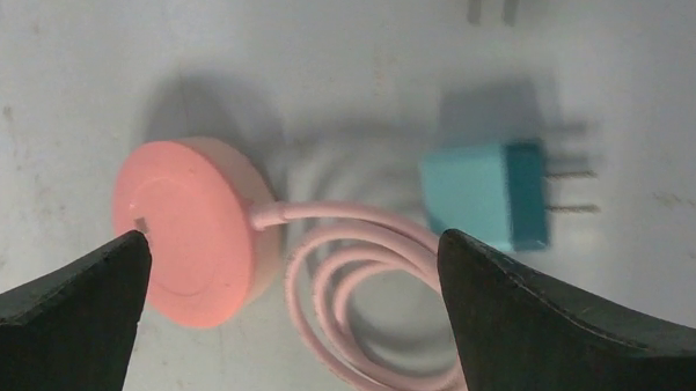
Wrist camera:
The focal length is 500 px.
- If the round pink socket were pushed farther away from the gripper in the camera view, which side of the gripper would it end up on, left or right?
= left
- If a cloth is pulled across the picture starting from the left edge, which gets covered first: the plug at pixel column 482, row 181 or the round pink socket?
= the round pink socket
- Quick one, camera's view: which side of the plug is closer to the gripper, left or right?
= left
